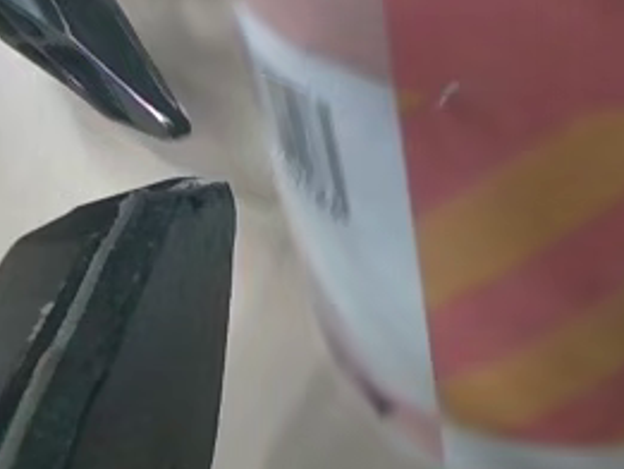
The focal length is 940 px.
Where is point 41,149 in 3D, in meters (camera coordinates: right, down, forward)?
(-0.041, -0.013, 0.151)

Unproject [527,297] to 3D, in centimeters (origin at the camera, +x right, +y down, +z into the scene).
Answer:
(1.8, 0.5, 7.8)

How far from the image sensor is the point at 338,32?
0.066 metres

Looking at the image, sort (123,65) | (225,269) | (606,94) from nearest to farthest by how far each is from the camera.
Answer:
1. (606,94)
2. (225,269)
3. (123,65)

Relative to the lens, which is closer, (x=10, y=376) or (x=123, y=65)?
(x=10, y=376)

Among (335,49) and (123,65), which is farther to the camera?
(123,65)

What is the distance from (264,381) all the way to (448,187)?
0.164 feet

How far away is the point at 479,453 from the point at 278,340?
3.0 centimetres

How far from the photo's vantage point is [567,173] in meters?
0.068

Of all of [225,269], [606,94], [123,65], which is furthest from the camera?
[123,65]

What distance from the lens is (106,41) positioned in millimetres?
142

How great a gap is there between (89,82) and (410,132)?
8.7 centimetres

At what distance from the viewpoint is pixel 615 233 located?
70mm

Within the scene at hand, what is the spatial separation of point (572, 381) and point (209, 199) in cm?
3.8

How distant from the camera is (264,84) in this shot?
3.18 inches

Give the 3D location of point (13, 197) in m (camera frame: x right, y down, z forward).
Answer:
(-0.043, -0.006, 0.144)

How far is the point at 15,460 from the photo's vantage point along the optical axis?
0.202ft

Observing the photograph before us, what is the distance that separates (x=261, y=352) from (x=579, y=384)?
4.4 cm

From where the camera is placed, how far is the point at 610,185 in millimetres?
68

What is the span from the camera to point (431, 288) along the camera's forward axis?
8.2cm

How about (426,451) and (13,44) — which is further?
(13,44)

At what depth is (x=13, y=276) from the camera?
0.075m

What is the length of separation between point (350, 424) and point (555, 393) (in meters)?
0.030
